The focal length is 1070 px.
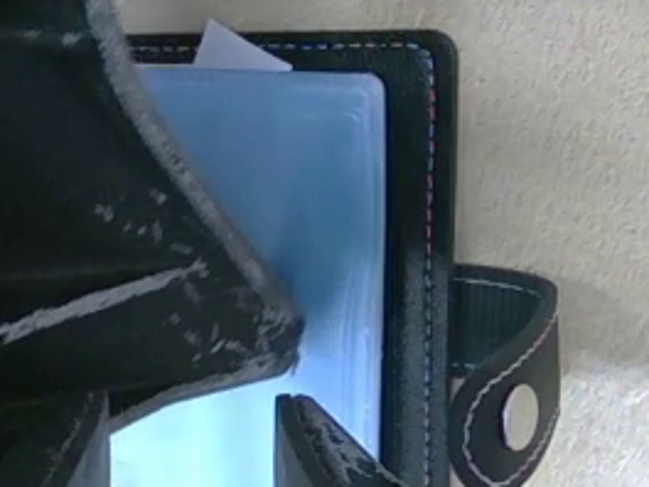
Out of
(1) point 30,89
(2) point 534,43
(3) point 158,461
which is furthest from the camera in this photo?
(3) point 158,461

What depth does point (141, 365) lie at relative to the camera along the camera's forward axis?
0.544 ft

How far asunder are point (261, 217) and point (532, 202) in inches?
1.83

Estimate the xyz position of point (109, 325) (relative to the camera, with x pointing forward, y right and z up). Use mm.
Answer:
(158, -32, -12)

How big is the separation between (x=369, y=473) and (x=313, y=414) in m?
0.023

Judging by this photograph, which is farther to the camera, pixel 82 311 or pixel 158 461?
pixel 158 461

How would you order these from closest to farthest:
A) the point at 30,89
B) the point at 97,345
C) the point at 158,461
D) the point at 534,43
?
1. the point at 30,89
2. the point at 97,345
3. the point at 534,43
4. the point at 158,461

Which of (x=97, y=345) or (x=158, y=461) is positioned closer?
(x=97, y=345)

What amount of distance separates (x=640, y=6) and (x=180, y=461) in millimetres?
122

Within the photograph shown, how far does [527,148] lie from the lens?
0.185 meters

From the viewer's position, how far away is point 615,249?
185 mm

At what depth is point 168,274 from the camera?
162mm

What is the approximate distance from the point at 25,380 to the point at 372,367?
6.5cm

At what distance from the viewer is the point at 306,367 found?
0.196m

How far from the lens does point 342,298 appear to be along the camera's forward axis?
18.9cm

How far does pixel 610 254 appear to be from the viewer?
18.5cm

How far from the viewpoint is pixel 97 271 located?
152mm

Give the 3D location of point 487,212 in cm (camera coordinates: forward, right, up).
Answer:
(19.0, 2.8, 0.5)

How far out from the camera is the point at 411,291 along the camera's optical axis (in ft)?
0.623

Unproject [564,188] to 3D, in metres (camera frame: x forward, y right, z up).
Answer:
(0.185, 0.039, 0.009)

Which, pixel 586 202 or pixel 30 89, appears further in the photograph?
pixel 586 202

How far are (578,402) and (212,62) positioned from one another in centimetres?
8.9
